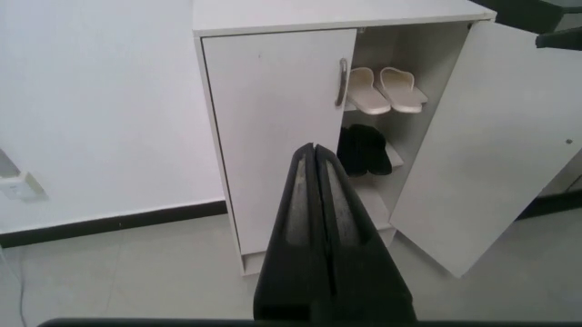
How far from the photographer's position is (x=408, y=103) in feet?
2.445

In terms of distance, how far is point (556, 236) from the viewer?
4.200 ft

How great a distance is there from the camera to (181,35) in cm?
74.5

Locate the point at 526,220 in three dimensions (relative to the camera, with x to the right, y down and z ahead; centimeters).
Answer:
(105.4, 24.2, 132.1)

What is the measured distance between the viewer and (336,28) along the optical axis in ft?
1.746

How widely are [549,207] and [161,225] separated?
1.691 meters

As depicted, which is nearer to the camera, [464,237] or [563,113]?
[563,113]

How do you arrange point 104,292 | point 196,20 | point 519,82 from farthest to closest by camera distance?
point 104,292 → point 519,82 → point 196,20

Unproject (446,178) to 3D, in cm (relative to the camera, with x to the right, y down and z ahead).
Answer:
(43.2, 3.3, 82.6)

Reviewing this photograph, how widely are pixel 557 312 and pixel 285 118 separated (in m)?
1.235

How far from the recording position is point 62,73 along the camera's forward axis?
0.741 metres

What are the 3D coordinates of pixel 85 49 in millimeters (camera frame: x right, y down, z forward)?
(-504, -287, 716)

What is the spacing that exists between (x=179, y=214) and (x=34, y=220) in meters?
0.498

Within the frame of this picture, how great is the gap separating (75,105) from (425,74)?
0.964 metres

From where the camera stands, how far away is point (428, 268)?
115.0 centimetres

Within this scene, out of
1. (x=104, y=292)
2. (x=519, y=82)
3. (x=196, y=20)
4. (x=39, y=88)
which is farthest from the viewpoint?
(x=104, y=292)

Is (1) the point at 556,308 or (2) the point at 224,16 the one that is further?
(1) the point at 556,308

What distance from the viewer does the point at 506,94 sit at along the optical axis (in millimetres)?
632

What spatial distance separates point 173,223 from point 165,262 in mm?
163

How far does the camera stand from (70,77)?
75.2cm

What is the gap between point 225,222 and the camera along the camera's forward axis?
1215 mm

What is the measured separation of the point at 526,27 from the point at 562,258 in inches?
40.11

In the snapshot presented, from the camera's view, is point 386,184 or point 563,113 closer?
point 563,113
